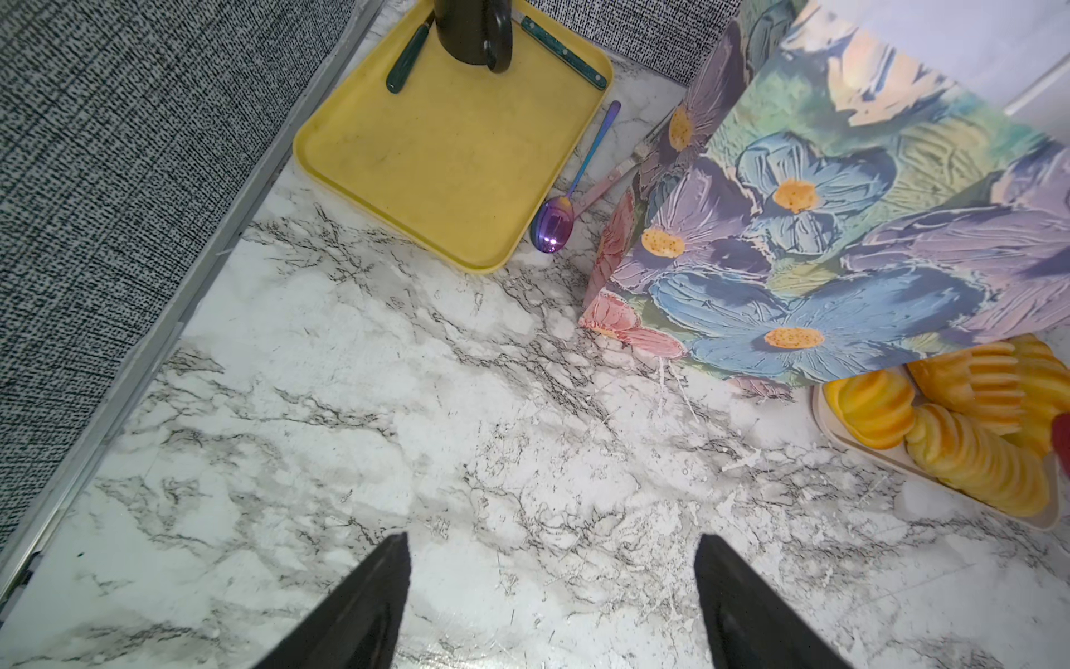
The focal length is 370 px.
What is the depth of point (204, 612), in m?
0.260
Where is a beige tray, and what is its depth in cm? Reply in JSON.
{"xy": [893, 458], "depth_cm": 39.0}
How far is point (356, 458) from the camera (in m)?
0.299
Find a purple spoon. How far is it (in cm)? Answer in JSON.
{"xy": [551, 224], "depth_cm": 36.6}
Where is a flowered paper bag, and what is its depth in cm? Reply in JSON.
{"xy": [837, 233], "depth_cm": 17.8}
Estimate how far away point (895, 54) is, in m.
0.118
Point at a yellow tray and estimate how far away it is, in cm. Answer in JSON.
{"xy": [447, 156], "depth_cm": 37.4}
